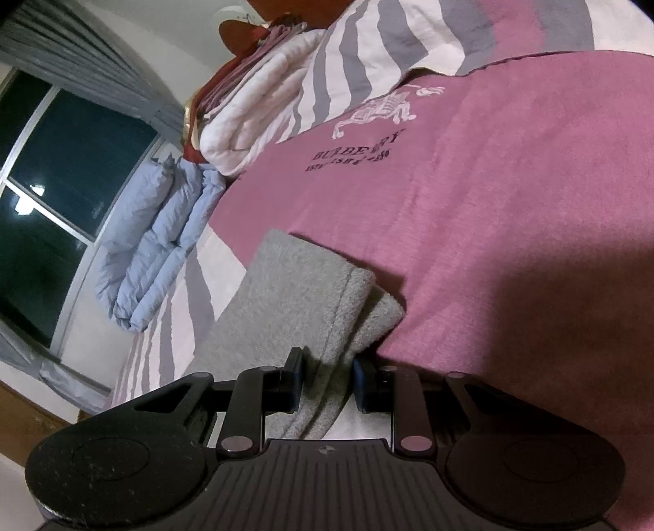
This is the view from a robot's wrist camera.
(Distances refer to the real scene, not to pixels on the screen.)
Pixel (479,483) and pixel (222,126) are 32.3 in apart.
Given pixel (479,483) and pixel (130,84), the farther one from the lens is pixel (130,84).
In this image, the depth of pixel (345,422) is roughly 4.6 in.
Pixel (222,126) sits 26.5 in from the camera.
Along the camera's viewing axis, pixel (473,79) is 7.5 in out.
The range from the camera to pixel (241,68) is 25.7 in.
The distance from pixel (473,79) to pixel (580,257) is 7.7 in.
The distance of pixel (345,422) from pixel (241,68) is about 34.2 in.
